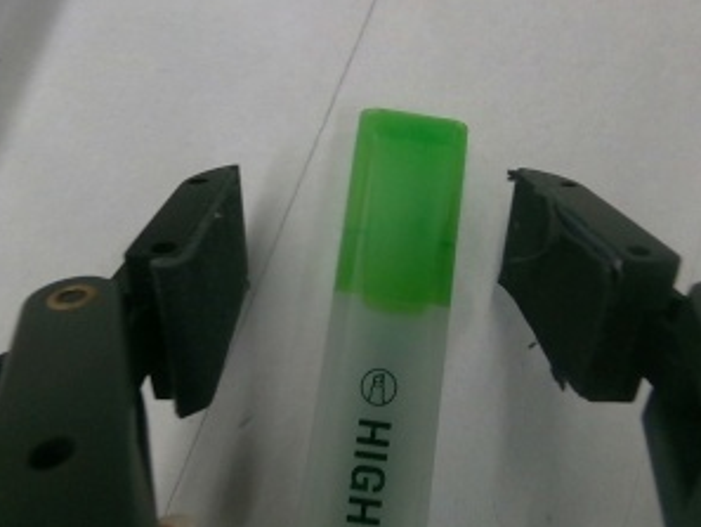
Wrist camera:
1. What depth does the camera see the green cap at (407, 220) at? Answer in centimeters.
10.3 centimeters
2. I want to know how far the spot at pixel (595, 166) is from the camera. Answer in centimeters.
12.1 centimeters
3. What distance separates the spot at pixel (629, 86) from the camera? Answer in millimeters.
124 millimeters
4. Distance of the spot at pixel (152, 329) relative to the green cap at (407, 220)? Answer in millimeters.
52 millimeters
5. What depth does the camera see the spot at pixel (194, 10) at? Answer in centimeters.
12.1 centimeters
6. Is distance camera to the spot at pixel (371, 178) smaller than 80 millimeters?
no
